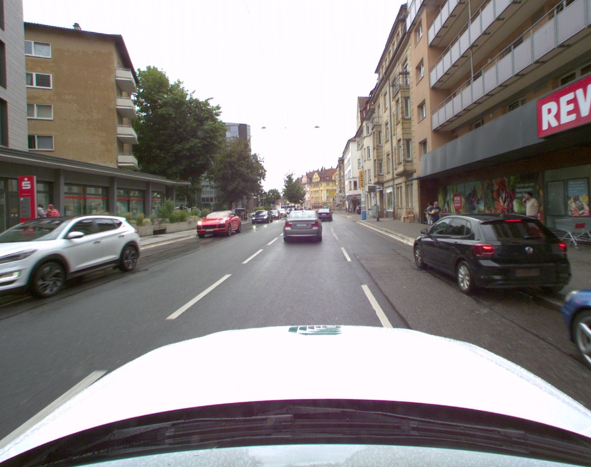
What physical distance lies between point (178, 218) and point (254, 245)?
16577 mm

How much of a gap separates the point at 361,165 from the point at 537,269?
4916cm

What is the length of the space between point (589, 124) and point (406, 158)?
1752cm

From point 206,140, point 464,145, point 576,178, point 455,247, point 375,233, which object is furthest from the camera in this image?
point 206,140

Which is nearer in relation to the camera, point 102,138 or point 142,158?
point 102,138

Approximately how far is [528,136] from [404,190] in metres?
17.8

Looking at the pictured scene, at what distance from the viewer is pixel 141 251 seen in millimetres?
9944

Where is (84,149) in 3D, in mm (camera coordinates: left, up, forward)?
(19157, 7672, 29616)

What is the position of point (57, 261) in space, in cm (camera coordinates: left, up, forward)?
(488, -53, 693)

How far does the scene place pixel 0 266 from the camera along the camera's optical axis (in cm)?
633

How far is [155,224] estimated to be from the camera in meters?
24.4

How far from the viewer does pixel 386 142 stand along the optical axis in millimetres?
32558

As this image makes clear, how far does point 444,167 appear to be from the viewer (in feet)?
52.0

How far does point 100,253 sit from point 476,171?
1700 centimetres

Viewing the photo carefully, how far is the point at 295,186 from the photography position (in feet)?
150

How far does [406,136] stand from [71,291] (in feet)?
75.8

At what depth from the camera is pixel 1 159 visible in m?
16.0

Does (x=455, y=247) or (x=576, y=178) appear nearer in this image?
(x=455, y=247)

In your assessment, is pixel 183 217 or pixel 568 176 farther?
pixel 183 217

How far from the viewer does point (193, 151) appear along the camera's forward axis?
38517mm

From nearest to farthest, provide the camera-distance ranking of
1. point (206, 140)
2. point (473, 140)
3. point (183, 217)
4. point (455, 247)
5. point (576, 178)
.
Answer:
point (455, 247) < point (576, 178) < point (473, 140) < point (183, 217) < point (206, 140)

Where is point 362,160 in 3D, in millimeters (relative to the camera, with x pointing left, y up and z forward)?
(-11183, 12106, 52030)

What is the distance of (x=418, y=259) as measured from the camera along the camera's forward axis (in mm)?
8468
